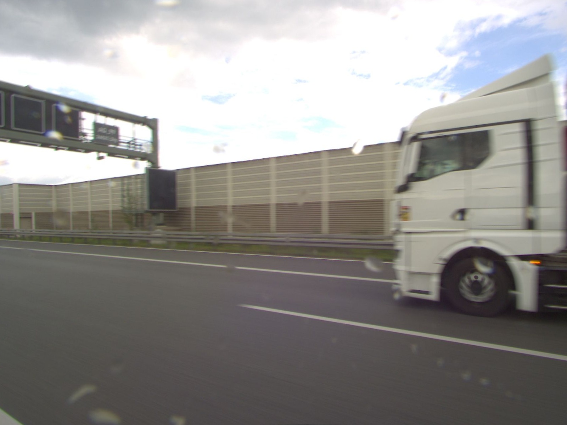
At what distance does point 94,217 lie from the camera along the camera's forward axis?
122ft

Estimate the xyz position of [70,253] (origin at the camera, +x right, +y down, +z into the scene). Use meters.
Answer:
(-9.94, 1.87, 16.89)

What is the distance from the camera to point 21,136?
66.0 ft

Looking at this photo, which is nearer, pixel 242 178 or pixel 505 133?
pixel 505 133

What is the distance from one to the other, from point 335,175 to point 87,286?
1538cm

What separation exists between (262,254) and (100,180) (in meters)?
27.0

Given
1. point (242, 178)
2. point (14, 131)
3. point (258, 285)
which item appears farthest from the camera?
point (242, 178)

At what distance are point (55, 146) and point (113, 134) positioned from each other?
11.3 ft

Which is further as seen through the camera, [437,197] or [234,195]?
[234,195]

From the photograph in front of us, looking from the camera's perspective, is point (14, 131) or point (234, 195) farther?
point (234, 195)

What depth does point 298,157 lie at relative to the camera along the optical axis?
22.6 meters

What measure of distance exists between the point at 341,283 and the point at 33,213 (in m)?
43.3

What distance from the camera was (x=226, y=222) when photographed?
85.7 ft

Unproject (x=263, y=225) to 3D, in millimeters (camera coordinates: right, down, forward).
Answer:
(-1356, 857, 24066)

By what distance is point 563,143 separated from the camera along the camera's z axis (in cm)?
477

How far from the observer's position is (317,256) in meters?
15.8

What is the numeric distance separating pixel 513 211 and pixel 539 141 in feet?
3.40

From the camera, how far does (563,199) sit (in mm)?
4714

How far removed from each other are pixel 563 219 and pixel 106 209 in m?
37.8

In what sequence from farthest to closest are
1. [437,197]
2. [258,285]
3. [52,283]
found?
[52,283], [258,285], [437,197]

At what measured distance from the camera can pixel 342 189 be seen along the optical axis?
2080 cm

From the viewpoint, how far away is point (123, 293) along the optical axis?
292 inches

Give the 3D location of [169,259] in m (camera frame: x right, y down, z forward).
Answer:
(-4.46, 1.80, 13.99)
